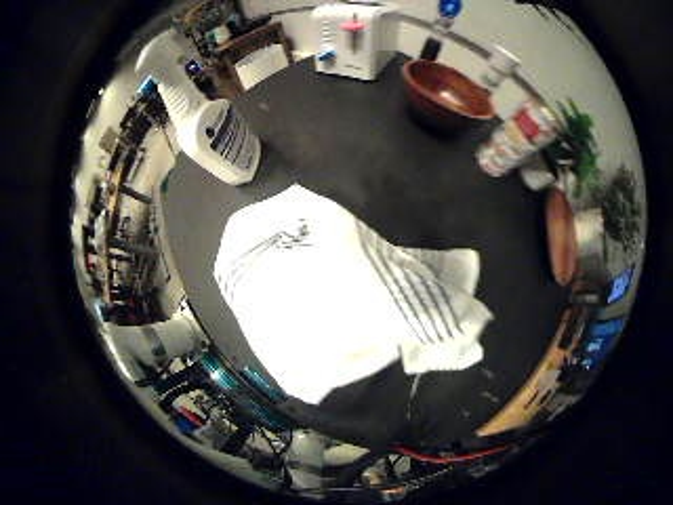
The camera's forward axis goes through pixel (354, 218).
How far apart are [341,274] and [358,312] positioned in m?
0.056

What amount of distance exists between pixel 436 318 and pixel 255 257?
235 mm

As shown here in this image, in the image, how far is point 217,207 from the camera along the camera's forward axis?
0.752ft

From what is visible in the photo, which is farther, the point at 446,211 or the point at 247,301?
the point at 446,211

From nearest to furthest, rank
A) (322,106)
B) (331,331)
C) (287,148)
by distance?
(331,331)
(287,148)
(322,106)

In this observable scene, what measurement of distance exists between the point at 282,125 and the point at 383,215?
0.884 ft

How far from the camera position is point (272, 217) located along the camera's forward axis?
0.694 feet

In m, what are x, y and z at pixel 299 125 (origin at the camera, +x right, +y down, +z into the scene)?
(-0.115, -0.176, 0.277)

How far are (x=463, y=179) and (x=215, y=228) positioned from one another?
0.460m

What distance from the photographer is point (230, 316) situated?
0.182 meters

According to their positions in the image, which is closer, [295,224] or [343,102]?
[295,224]

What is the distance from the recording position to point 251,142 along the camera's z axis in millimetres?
216

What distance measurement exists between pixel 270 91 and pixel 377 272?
483 mm

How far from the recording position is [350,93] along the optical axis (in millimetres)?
305

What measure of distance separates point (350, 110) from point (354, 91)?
0.239 ft

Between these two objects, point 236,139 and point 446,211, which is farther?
point 446,211

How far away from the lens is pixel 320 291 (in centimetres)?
18.8

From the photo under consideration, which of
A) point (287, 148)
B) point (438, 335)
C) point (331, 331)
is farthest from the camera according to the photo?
point (287, 148)

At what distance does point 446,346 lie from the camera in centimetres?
14.2

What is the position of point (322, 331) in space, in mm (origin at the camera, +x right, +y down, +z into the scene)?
(-46, 155, 176)

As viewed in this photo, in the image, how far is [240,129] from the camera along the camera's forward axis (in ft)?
0.609

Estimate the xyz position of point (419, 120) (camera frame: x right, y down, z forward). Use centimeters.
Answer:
(12.0, -18.1, 26.8)

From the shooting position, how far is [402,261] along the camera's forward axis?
0.529ft
